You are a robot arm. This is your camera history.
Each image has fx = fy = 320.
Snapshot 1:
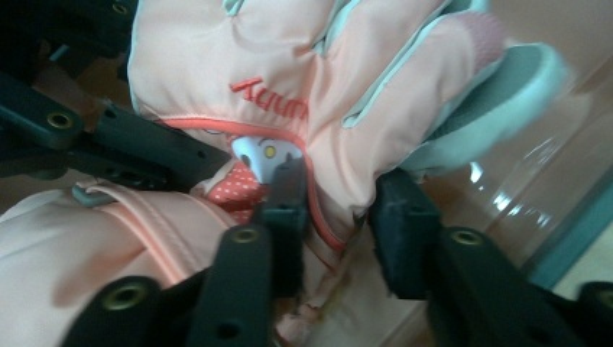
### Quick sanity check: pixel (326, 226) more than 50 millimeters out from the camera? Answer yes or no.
yes

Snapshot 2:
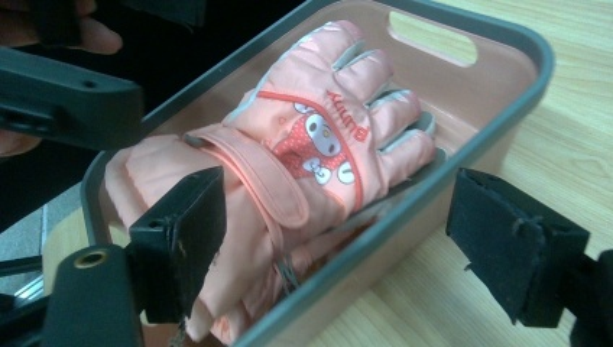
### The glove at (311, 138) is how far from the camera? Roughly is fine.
approximately 164 millimeters

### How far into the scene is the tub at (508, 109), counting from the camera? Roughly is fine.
approximately 145 millimeters

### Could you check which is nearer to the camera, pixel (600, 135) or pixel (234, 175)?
pixel (234, 175)

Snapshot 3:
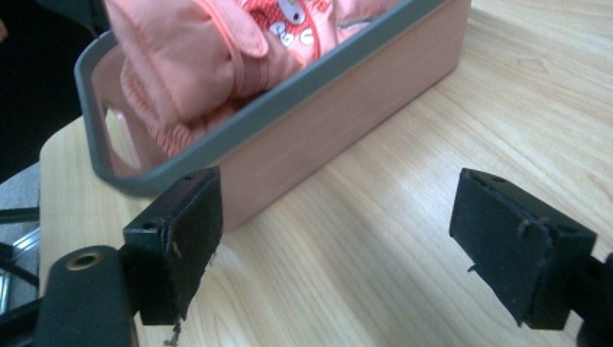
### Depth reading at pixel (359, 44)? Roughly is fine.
approximately 164 millimeters

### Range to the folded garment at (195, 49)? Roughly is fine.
approximately 156 millimeters

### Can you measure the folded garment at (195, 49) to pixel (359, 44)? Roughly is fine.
approximately 83 millimeters

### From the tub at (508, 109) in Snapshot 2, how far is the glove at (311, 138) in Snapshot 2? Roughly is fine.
approximately 94 millimeters

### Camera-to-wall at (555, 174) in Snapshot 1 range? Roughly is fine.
approximately 147 millimeters

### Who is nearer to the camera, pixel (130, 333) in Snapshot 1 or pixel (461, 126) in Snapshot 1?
pixel (130, 333) in Snapshot 1

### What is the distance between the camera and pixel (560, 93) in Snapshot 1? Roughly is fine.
approximately 157 millimeters

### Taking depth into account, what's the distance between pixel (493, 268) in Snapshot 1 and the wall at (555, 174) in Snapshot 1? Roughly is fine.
approximately 120 millimeters

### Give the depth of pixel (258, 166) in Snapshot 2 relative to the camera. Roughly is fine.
approximately 141 millimeters

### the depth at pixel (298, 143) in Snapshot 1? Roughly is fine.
approximately 103 millimeters

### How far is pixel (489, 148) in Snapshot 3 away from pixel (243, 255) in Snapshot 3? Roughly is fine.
approximately 178 millimeters

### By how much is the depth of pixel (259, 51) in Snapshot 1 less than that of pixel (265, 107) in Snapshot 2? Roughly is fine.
80 millimeters

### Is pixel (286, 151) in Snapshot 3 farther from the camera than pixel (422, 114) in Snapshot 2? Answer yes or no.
no

